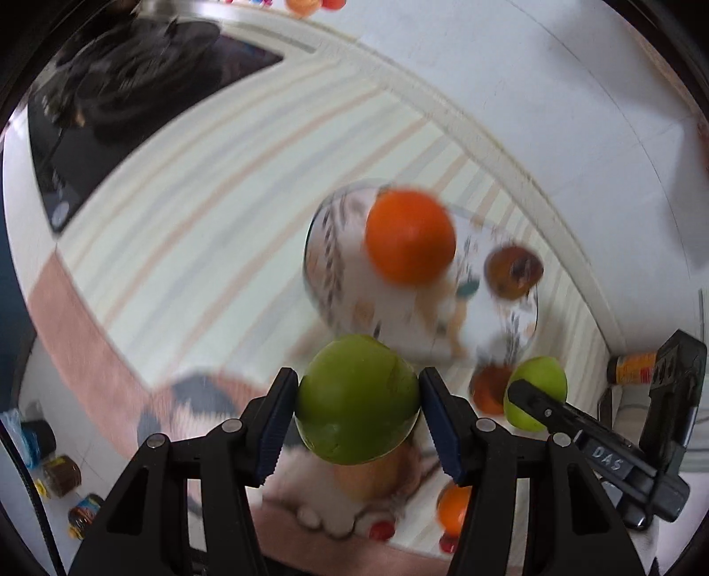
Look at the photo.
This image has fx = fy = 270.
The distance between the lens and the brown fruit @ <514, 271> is 24.0 cm.
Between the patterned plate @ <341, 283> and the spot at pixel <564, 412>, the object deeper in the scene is the patterned plate @ <341, 283>.
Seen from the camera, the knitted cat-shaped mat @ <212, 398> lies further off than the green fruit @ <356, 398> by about 10.3 cm.
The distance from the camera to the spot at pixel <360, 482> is 22.3 cm.
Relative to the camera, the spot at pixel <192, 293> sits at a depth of 21.0 cm.
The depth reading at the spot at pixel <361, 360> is 10.4 cm.
